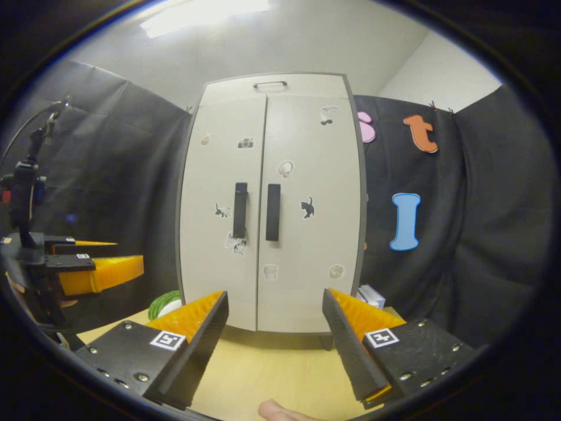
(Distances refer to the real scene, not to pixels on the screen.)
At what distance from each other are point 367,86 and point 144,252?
3.120 m

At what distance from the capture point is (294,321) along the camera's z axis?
0.434m

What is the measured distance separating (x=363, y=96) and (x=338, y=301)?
119.6 centimetres

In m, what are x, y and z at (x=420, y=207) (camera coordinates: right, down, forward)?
(0.687, -0.020, 0.728)

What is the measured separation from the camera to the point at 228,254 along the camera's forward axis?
46.8 cm

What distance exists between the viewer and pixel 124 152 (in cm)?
78.1

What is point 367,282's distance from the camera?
2.621 ft

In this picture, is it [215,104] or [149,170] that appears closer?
[215,104]

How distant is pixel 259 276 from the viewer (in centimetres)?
45.6

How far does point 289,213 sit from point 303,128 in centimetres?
26.5

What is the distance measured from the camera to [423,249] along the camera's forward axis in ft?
2.341

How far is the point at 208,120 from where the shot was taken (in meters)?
0.509

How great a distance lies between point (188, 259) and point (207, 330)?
0.470 metres

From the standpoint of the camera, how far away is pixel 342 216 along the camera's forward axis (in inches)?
17.23

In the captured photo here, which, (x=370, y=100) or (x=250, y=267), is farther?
(x=370, y=100)

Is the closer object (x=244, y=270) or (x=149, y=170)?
(x=244, y=270)

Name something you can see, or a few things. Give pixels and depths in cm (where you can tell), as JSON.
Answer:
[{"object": "pale shoe cabinet", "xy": [273, 199], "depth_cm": 43.1}, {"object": "light wooden table", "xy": [273, 368]}]

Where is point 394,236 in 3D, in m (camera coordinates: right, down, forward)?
(0.547, 0.137, 0.769)
